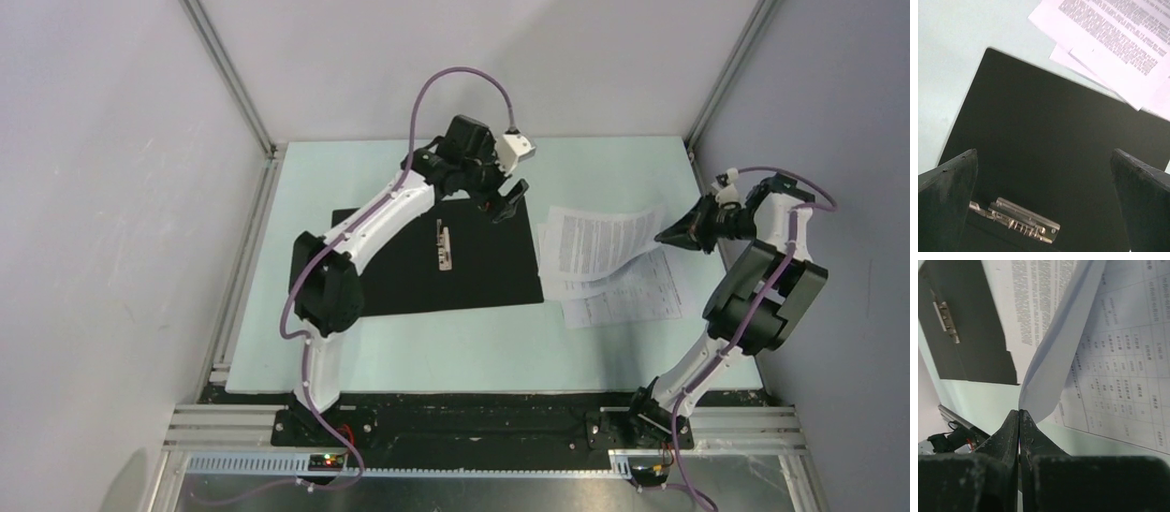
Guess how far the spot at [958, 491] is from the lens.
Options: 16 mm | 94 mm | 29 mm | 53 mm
29 mm

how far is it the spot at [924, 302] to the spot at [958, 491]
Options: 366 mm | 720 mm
720 mm

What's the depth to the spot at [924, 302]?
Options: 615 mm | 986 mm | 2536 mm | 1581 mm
615 mm

